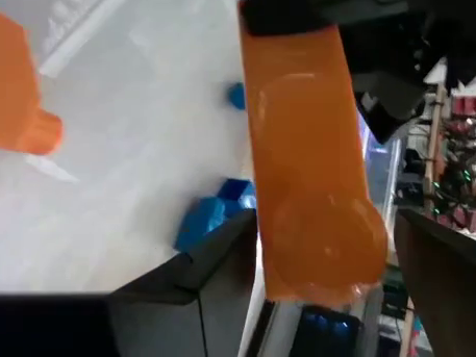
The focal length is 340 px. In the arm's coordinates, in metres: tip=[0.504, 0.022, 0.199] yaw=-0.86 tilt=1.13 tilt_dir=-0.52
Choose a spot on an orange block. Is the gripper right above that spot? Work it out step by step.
Orange block: pixel (3, 121)
Spot straight below the gripper: (3, 191)
Offset right in the image: about -0.014 m
Offset up in the image: about 0.039 m
Image right, in the arm's axes = (cos(yaw), sin(yaw)) = (cos(-0.86), sin(-0.86)) = (0.652, -0.758)
Image up, in the arm's axes = (-sin(yaw), cos(yaw)) = (0.758, 0.652)
Move = offset right * image right + offset up * image up = -0.014 * (0.652, -0.758) + 0.039 * (0.758, 0.652) = (0.020, 0.036) m
Target = tip + move = (0.504, 0.022) + (0.020, 0.036) = (0.524, 0.058) m
Distance to move = sqrt(0.020^2 + 0.036^2) = 0.041 m
Lined up (within 0.02 m)? 0.041 >= 0.02, so no
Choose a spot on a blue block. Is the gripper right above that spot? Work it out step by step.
Blue block: pixel (204, 217)
Spot straight below the gripper: (3, 191)
Offset right in the image: about 0.150 m
Offset up in the image: about -0.039 m
Image right, in the arm's axes = (cos(yaw), sin(yaw)) = (cos(-0.86), sin(-0.86)) = (0.652, -0.758)
Image up, in the arm's axes = (-sin(yaw), cos(yaw)) = (0.758, 0.652)
Move = offset right * image right + offset up * image up = 0.150 * (0.652, -0.758) + (-0.039) * (0.758, 0.652) = (0.068, -0.139) m
Target = tip + move = (0.504, 0.022) + (0.068, -0.139) = (0.572, -0.117) m
Distance to move = sqrt(0.068^2 + (-0.139)^2) = 0.155 m
Lined up (within 0.02 m)? 0.155 >= 0.02, so no
